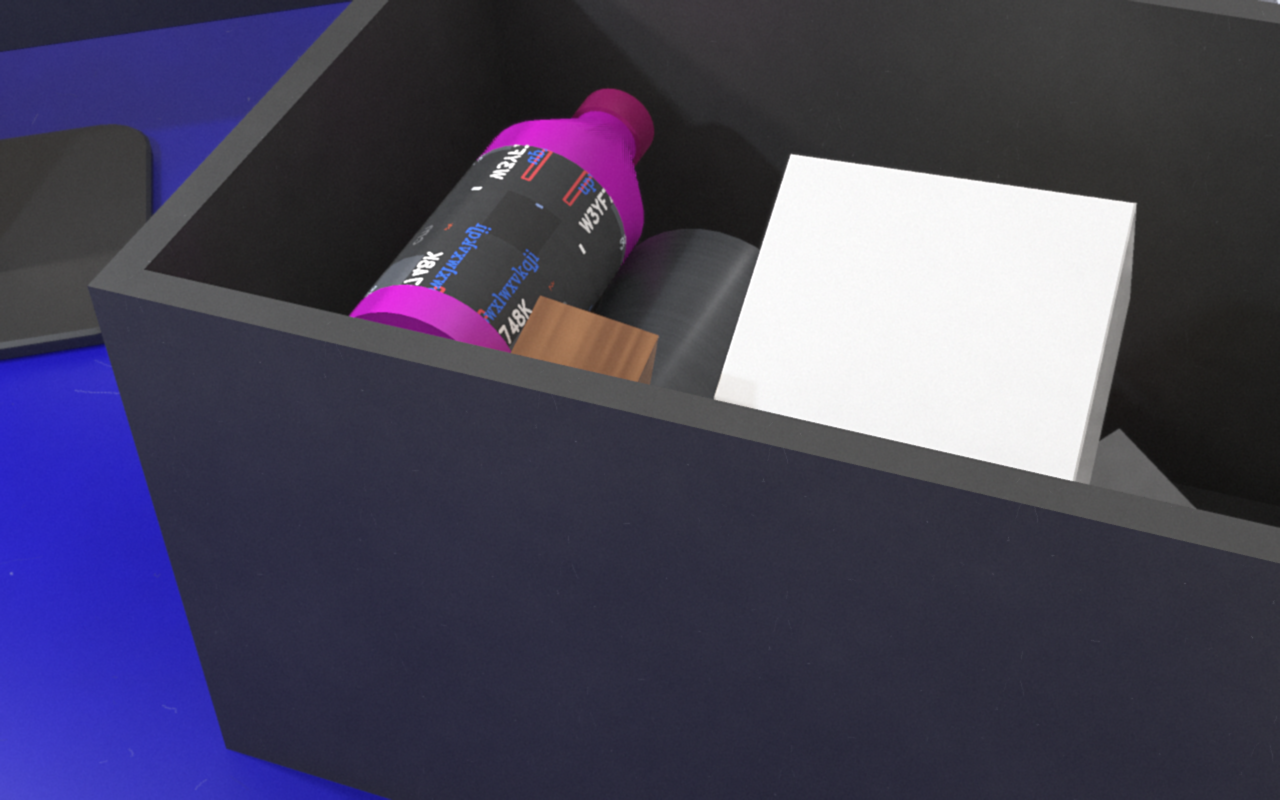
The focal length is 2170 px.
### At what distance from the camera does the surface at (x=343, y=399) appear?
roughly 64.4 centimeters

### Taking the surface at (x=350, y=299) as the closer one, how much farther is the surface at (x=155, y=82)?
roughly 35.5 centimeters

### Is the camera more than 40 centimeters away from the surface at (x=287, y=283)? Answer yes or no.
yes

